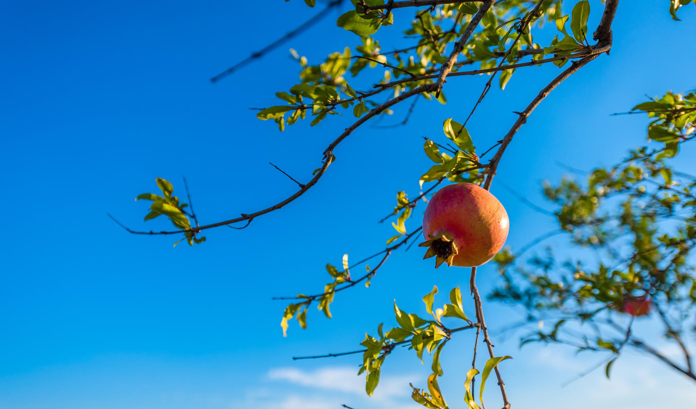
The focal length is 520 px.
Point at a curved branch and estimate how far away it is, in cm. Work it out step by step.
Pixel: (384, 347)
Opposite edges: (294, 360), (477, 327)
Size in the image = √((477 − 294)² + (360 − 327)²) = 186 px
Physical size ≈ 21.1 cm
Depth = focal length × physical size / size in the image = 520 × 21.1 / 186 = 59.0 cm
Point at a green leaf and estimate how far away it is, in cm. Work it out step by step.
Pixel: (358, 23)
Opposite edges: (337, 19), (379, 28)
Size in the image = √((379 − 337)² + (28 − 19)²) = 43 px
Physical size ≈ 4.0 cm
Depth = focal length × physical size / size in the image = 520 × 4.0 / 43 = 48.4 cm
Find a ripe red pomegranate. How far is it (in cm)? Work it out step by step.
Pixel: (463, 226)
Opposite edges: (423, 257), (501, 204)
Size in the image = √((501 − 423)² + (257 − 204)²) = 94 px
Physical size ≈ 8.9 cm
Depth = focal length × physical size / size in the image = 520 × 8.9 / 94 = 49.2 cm
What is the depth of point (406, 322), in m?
0.56
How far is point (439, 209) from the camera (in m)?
0.49
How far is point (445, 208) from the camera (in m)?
0.49
